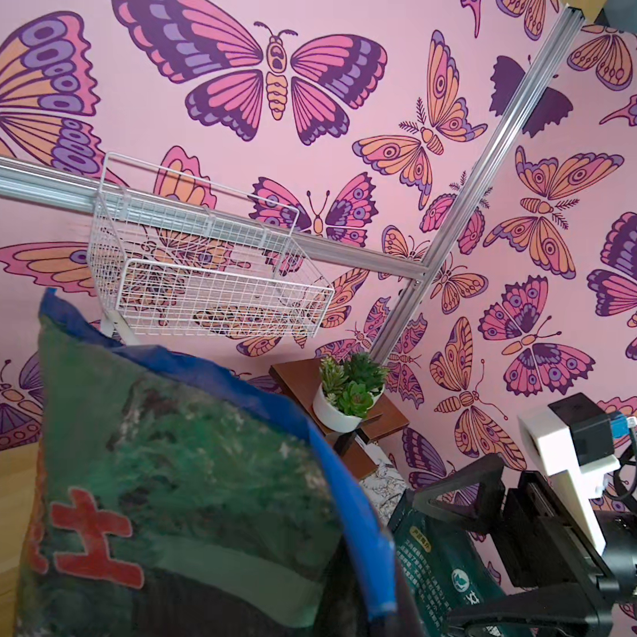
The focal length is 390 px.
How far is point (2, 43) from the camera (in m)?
0.35
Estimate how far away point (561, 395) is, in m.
0.74
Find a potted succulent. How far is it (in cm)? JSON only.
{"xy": [350, 390], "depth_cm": 54.9}
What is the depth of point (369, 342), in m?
1.00
